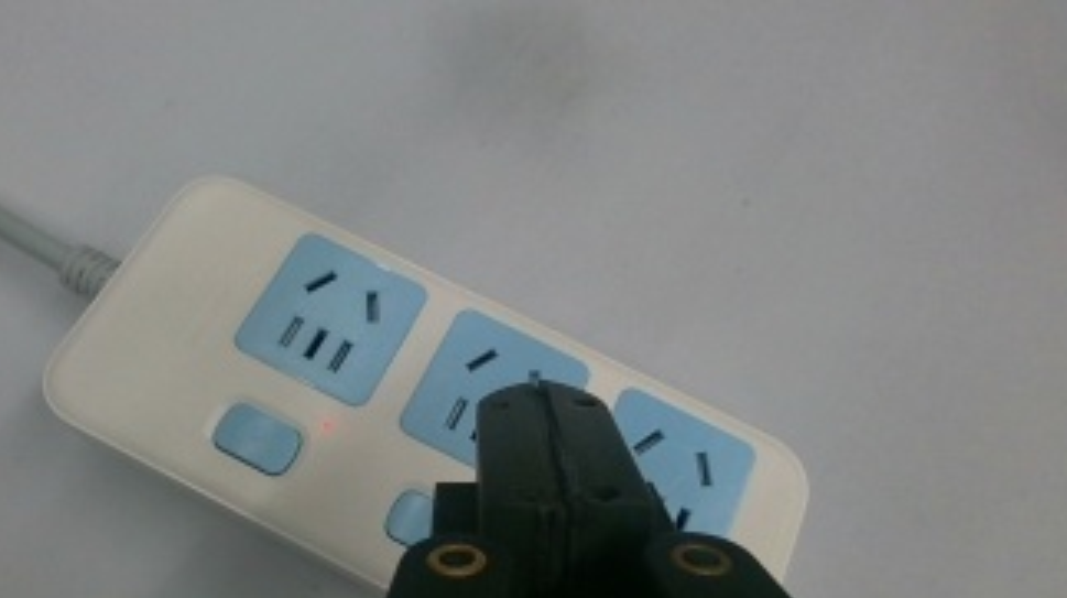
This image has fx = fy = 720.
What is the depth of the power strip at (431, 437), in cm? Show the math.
Real size ≈ 6.9 cm
Edge pixels: (363, 579), (495, 305)
Size in the image = √((495 - 363)² + (579 - 305)²) = 304 px
Depth = focal length · real size / size in the image = 720 · 6.9 / 304 = 16.3 cm
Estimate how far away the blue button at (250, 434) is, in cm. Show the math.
Real size ≈ 1.8 cm
Edge pixels: (224, 420), (293, 458)
Size in the image = √((293 - 224)² + (458 - 420)²) = 79 px
Depth = focal length · real size / size in the image = 720 · 1.8 / 79 = 16.4 cm
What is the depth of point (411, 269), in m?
0.172
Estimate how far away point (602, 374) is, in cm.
16.8
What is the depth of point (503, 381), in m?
0.165
